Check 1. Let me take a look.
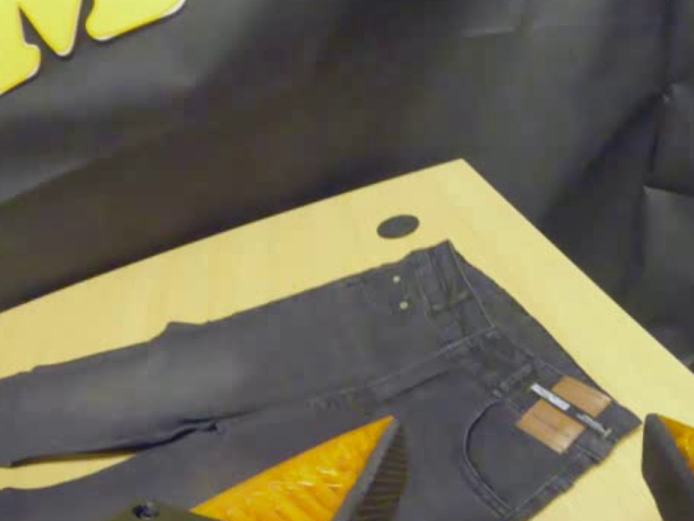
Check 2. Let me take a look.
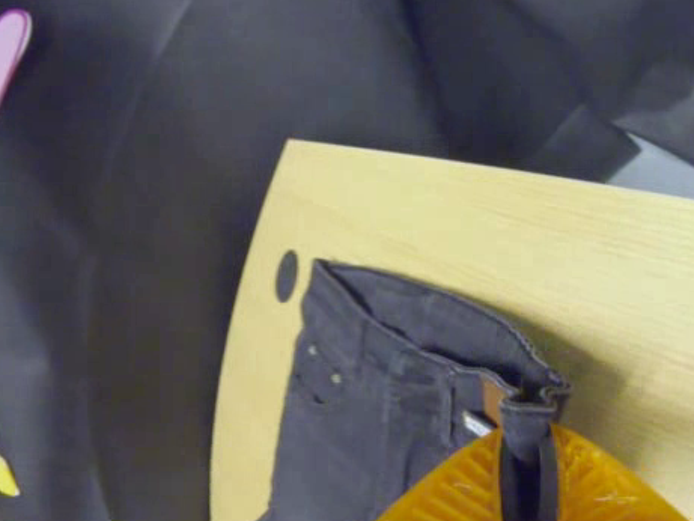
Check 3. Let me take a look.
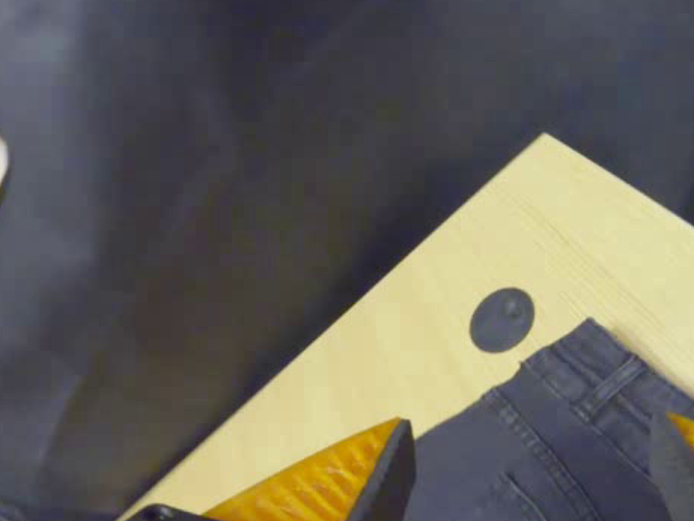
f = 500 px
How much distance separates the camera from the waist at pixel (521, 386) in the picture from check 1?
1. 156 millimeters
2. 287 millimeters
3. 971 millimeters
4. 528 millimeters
2
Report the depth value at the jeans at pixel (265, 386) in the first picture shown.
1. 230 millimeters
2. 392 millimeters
2
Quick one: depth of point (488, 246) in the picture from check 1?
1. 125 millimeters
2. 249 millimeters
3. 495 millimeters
3
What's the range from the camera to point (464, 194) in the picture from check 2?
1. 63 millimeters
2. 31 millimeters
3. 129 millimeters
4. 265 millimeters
4
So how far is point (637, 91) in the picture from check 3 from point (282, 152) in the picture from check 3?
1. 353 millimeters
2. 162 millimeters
1
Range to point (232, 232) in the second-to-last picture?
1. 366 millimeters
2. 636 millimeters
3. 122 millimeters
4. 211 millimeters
2
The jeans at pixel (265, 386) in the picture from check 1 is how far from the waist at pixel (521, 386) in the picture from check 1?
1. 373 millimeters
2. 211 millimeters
2
